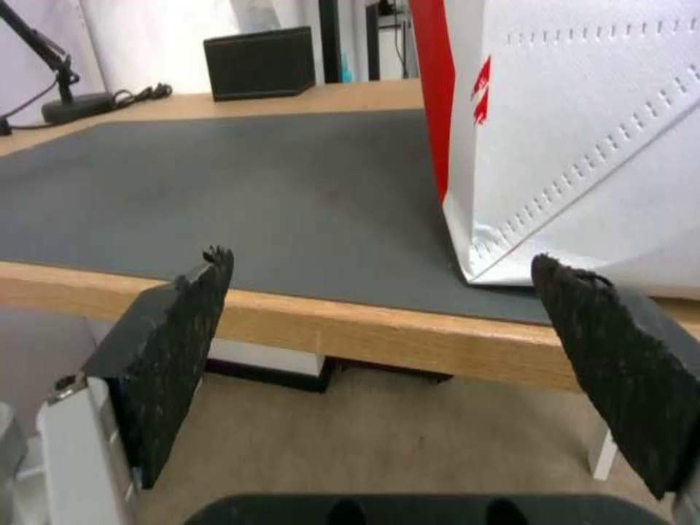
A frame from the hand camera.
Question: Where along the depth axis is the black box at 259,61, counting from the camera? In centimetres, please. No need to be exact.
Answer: 73 centimetres.

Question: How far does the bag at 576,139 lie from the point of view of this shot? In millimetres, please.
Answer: 180 millimetres.

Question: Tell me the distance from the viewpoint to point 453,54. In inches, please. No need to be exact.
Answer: 8 inches.

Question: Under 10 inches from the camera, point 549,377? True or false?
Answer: True.

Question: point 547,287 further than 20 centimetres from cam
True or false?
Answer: False.

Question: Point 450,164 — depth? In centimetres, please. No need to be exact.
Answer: 22 centimetres.

